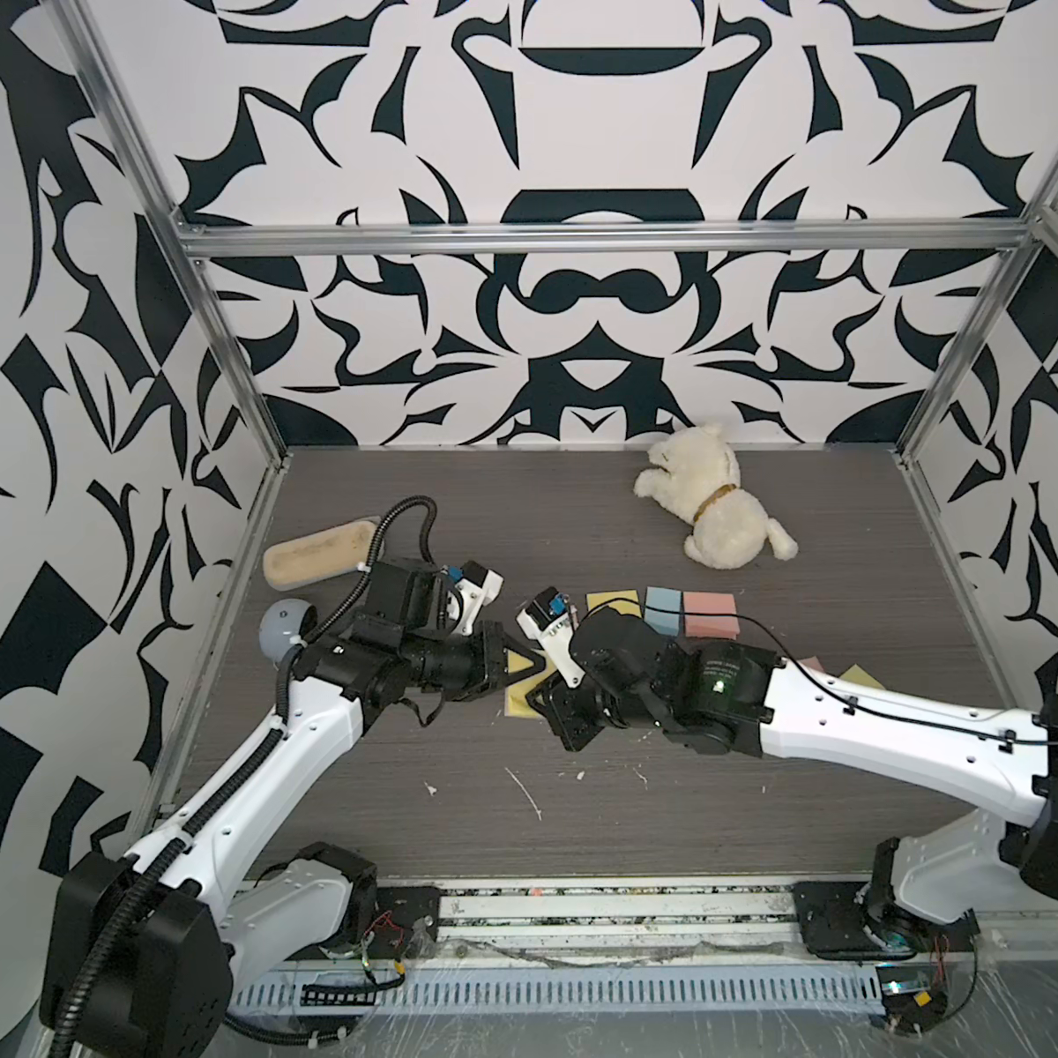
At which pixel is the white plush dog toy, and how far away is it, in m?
(695, 474), 1.054 m
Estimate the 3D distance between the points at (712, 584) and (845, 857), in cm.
39.6
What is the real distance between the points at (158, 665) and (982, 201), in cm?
130.3
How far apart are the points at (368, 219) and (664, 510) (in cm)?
61.1
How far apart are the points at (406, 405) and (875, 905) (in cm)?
98.2
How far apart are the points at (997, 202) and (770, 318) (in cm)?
32.9
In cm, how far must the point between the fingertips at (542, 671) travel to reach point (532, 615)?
13.7
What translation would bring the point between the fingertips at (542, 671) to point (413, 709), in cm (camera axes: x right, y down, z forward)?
-12.0, 1.0, -11.6
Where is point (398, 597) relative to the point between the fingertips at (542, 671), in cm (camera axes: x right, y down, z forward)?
-12.9, -10.1, -13.9
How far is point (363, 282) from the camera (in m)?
1.018
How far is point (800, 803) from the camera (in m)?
0.840
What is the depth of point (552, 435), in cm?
125.6
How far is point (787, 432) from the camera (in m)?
1.249
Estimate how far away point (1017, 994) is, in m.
0.710
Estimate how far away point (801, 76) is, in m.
0.799
